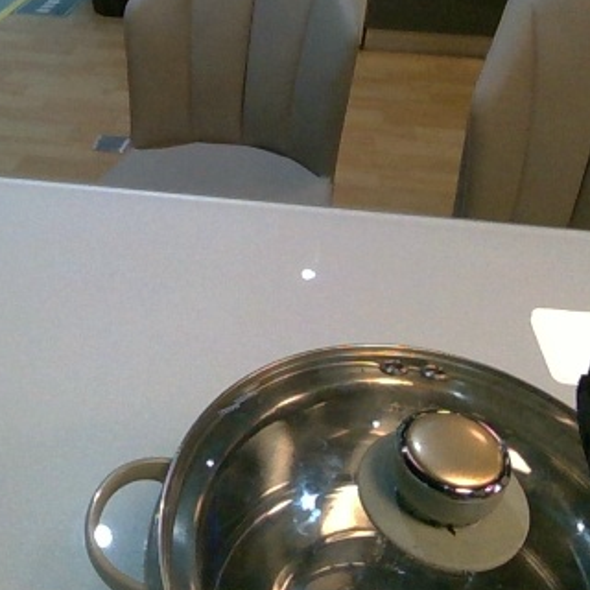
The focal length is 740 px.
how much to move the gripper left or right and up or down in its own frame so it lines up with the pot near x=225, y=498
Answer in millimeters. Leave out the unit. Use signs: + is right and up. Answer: 1, -235
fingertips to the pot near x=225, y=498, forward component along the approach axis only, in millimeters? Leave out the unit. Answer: 167
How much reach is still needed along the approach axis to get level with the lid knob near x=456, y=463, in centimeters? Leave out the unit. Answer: 12.0
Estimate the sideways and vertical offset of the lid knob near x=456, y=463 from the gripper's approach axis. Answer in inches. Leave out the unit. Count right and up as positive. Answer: 3.5, -6.2
